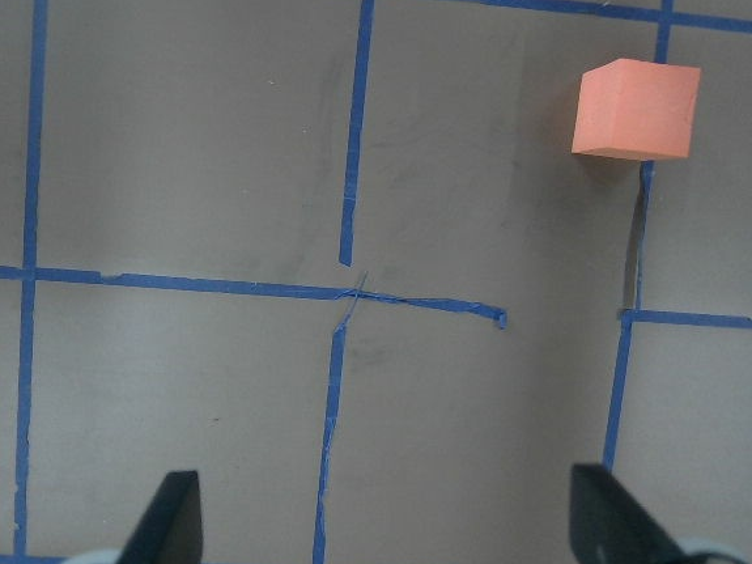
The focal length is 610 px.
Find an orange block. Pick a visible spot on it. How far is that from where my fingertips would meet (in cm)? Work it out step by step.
Where the fingertips would meet: at (381, 481), depth ≈ 16.0 cm
Orange block: at (634, 109), depth ≈ 42.5 cm
Forward = object depth - fingertip depth = 42.5 - 16.0 = 26.5 cm
Right of the fingertips ≈ 19.8 cm
Down from the fingertips ≈ -16.5 cm
Total distance = √(forward² + right² + down²) = √(26.5² + 19.8² + (-16.5)²) = 37.0 cm
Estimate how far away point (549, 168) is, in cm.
48.4
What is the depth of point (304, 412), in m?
0.495
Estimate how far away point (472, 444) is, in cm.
50.6
